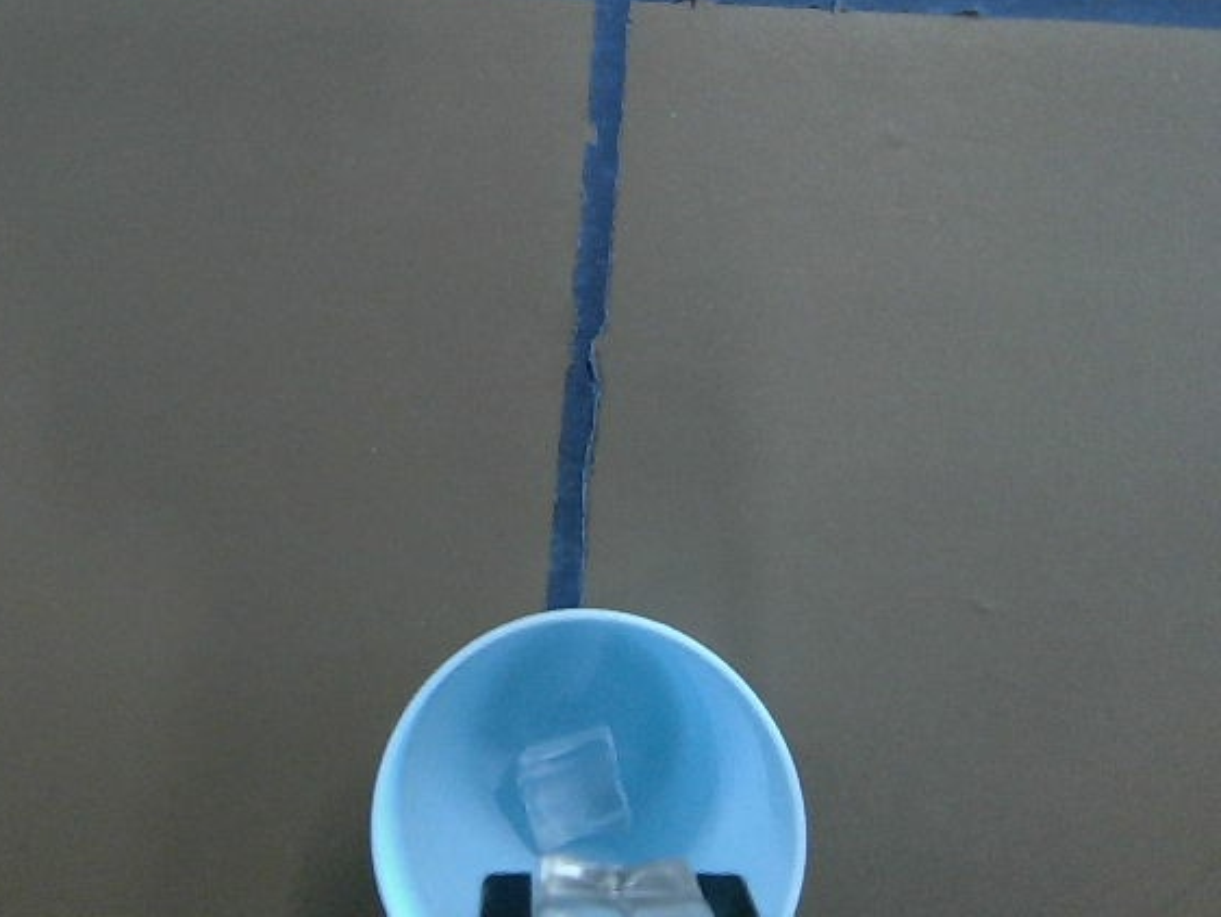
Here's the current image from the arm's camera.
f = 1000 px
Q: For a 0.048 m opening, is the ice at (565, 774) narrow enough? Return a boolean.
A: True
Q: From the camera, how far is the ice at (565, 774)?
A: Measured from the camera, the ice at (565, 774) is 248 mm away.
